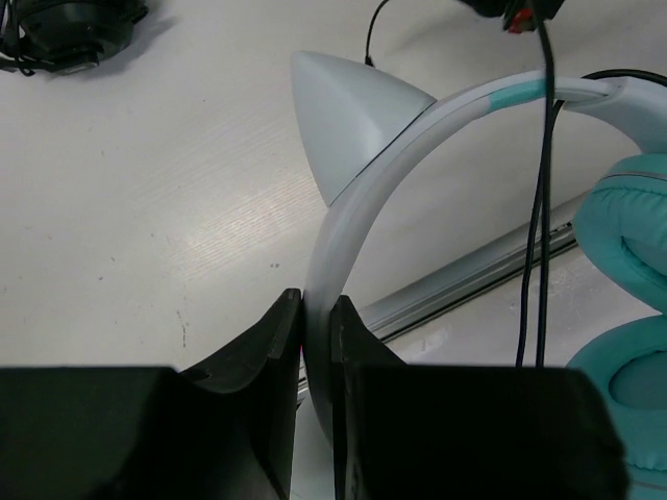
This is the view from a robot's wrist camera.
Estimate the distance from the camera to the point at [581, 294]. 404 millimetres.
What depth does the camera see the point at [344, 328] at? 105 millimetres.
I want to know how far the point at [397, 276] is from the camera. 420 millimetres.
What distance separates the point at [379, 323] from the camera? 427 millimetres.
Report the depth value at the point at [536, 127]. 393 millimetres.
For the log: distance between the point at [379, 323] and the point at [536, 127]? 247 millimetres.
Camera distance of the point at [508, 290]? 408 millimetres.
